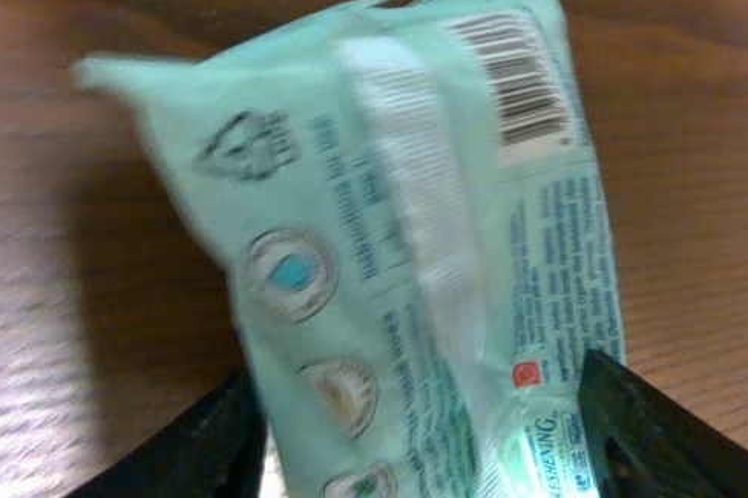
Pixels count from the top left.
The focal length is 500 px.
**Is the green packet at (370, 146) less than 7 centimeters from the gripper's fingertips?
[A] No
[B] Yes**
B

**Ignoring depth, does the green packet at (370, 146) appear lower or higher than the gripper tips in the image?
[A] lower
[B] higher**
B

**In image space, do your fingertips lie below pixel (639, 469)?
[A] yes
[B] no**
B

